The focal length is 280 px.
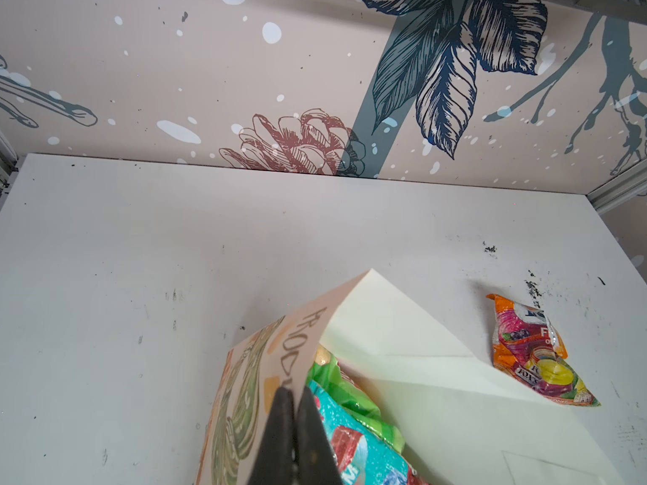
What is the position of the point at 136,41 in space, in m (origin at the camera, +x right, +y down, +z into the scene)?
(-0.226, -0.228, 0.317)

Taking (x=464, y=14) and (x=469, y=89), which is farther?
(x=469, y=89)

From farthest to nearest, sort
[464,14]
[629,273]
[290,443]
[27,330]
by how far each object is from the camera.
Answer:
[629,273] → [464,14] → [27,330] → [290,443]

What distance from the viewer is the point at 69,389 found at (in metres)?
0.28

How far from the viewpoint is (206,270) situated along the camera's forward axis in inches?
15.18

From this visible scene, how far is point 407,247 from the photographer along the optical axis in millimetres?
510

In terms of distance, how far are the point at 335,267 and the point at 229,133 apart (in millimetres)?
263

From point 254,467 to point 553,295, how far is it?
2.108 ft

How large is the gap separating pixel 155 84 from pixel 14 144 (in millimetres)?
252

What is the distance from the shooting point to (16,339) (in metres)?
0.28

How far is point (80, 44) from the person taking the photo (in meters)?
0.30

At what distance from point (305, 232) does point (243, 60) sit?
24.4 cm

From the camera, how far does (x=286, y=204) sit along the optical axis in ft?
1.57

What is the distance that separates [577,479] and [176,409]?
1.089ft

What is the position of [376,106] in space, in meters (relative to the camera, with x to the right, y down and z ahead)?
(0.081, -0.202, 0.462)

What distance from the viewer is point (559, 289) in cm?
56.3

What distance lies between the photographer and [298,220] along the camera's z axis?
0.47m

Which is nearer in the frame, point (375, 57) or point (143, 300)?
point (143, 300)

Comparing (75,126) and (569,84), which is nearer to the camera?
(75,126)

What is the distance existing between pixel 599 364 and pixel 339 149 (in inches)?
20.76

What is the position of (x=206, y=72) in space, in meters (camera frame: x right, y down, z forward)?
(-0.159, -0.214, 0.363)

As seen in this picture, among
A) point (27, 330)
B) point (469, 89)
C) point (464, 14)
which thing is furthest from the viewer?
point (469, 89)

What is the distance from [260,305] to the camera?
386 millimetres
